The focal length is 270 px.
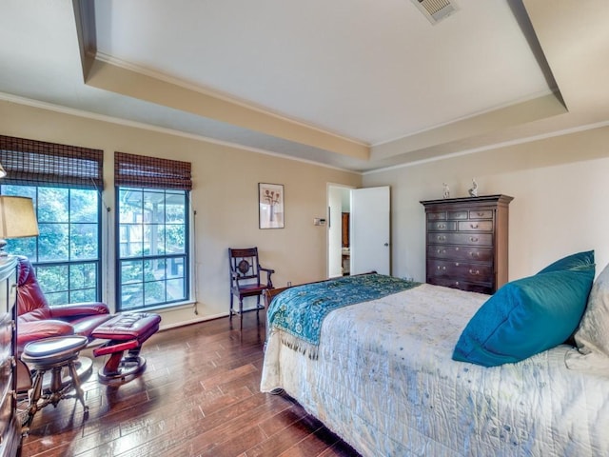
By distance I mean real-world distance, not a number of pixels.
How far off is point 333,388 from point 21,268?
8.93 feet

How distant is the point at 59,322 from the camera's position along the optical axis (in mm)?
2039

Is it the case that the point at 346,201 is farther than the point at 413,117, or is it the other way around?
the point at 346,201

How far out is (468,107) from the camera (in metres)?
3.25

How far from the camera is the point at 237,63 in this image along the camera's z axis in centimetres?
240

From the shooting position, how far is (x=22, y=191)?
2.63 m

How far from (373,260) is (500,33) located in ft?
12.7

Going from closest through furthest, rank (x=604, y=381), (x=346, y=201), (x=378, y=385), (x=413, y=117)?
(x=604, y=381), (x=378, y=385), (x=413, y=117), (x=346, y=201)

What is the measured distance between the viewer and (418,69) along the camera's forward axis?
8.14ft

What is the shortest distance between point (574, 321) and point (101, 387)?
10.1ft

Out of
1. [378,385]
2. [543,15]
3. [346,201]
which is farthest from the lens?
[346,201]

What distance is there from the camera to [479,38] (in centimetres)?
209

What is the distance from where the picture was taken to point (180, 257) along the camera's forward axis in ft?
11.7

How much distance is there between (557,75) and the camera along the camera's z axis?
2.24 m

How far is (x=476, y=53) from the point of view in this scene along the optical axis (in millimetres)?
2266

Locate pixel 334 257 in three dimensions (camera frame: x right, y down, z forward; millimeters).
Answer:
(767, 743, 6930)

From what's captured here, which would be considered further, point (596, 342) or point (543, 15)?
point (543, 15)

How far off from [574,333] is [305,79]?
2.68 meters

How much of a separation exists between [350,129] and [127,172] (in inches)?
117

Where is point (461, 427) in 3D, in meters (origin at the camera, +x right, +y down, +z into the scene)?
(0.63, 0.80, 1.09)

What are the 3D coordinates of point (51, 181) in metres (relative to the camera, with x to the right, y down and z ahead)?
(-2.50, -0.47, 2.68)

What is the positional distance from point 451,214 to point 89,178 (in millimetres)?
4465

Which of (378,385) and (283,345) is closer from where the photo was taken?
(378,385)
